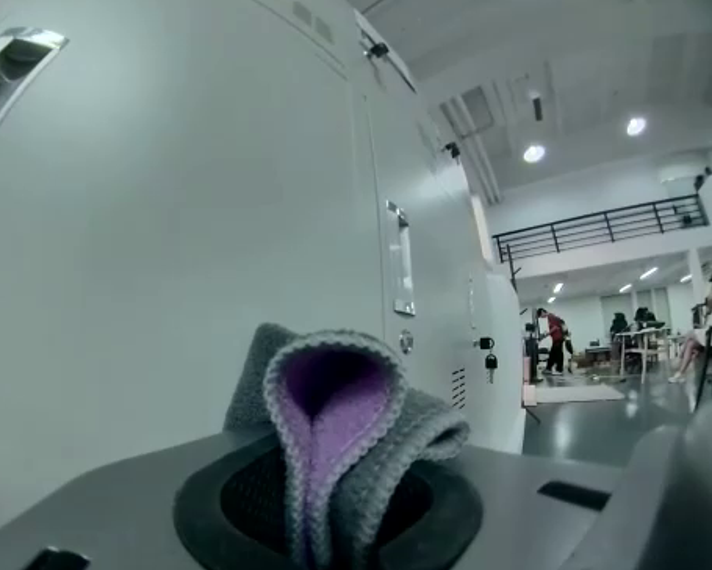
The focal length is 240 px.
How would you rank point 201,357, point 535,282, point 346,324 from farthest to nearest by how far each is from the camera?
point 535,282 > point 346,324 > point 201,357

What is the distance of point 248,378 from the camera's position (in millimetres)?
96

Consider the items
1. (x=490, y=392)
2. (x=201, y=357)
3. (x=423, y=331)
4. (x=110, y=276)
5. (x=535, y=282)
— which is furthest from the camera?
(x=535, y=282)

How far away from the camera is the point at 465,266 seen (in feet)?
1.467

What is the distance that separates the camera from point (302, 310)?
0.384 ft

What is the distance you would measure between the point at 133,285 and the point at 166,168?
0.051 m

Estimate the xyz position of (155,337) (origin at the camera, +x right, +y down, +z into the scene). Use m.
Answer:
(-0.068, 0.017, 0.062)

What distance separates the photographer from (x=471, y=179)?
5.578 meters

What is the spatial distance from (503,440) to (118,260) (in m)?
0.886

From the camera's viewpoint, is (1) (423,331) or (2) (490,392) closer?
(1) (423,331)

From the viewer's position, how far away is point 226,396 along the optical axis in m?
0.084

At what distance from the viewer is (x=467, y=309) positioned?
15.93 inches

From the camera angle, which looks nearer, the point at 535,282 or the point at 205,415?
the point at 205,415

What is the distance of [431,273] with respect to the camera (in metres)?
0.278

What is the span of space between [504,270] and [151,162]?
7.054m

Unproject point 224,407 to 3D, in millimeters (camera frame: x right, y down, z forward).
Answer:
(-56, 54, 84)

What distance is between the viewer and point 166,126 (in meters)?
0.074

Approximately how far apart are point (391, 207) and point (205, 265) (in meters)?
0.184

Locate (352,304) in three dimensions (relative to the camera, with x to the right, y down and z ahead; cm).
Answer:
(-0.2, 1.2, 15.1)

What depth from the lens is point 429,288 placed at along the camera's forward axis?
265mm

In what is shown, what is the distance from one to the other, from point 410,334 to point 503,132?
608.3cm

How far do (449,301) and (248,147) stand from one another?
298mm
